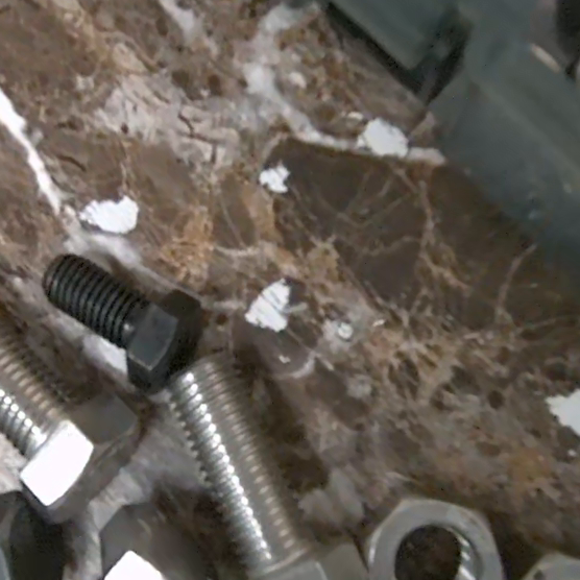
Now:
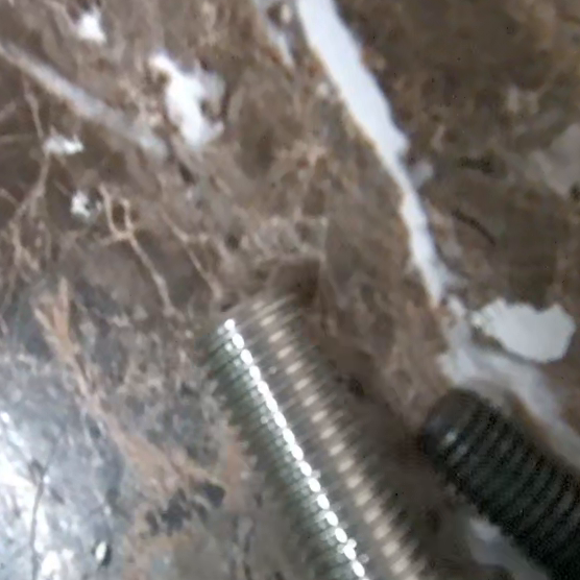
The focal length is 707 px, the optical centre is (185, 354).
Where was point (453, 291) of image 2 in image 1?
[66, 202]
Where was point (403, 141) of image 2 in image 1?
[22, 121]
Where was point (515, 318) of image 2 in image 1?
[104, 210]
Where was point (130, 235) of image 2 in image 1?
out of view
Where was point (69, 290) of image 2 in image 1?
out of view
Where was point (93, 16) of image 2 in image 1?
out of view
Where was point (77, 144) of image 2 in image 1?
out of view
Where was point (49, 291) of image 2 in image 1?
out of view
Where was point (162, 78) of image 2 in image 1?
out of view
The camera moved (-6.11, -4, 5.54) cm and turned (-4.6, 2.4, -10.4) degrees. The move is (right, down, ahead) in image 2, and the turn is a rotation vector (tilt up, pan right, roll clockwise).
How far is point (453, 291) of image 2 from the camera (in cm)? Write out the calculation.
Match in image 1: (66, 202)
Lens distortion: small, but non-square pixels can throw off triangulation
Depth ≈ 9.4 cm
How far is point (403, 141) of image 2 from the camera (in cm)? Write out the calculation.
Match in image 1: (22, 121)
Lens distortion: small, but non-square pixels can throw off triangulation
Depth ≈ 9.4 cm
